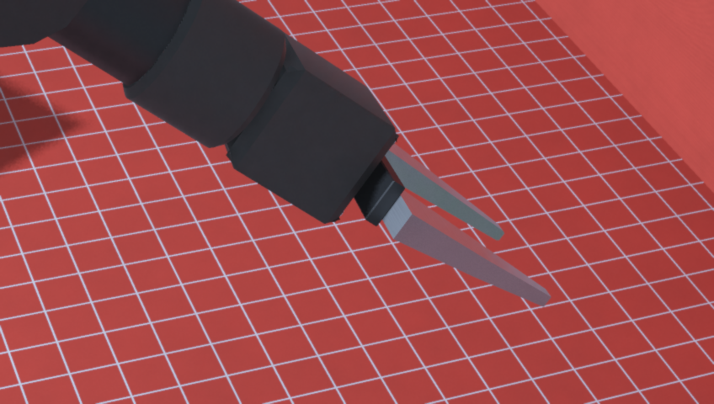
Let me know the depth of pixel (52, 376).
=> About 891 mm.
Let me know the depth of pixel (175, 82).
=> About 602 mm.
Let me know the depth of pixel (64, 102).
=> About 1099 mm.
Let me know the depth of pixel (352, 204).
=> About 1036 mm.
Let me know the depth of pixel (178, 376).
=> About 899 mm.
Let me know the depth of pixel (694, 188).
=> About 1081 mm.
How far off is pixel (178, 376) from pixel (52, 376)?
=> About 67 mm.
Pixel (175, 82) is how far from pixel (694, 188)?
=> About 559 mm.
